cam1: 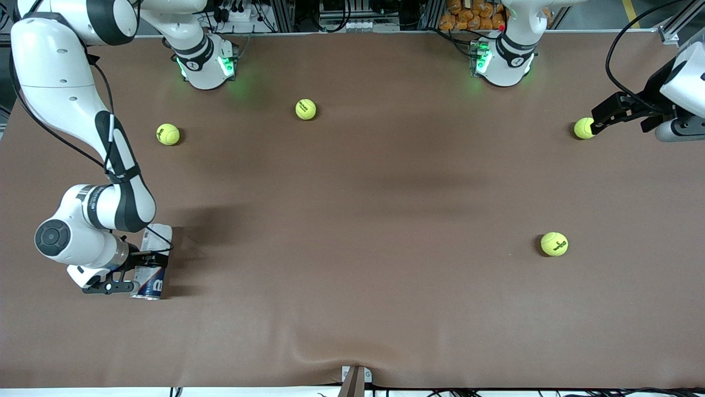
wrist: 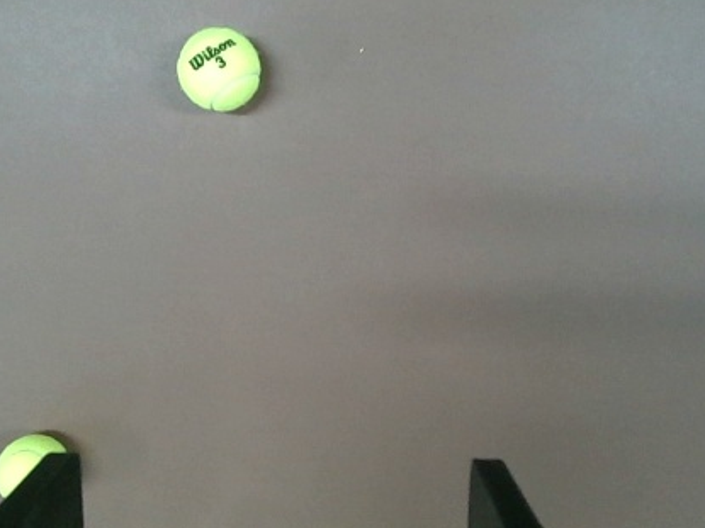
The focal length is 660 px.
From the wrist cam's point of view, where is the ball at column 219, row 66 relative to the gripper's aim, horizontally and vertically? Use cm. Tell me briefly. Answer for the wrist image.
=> Approximately 6.9 cm to the left and 17.4 cm up.
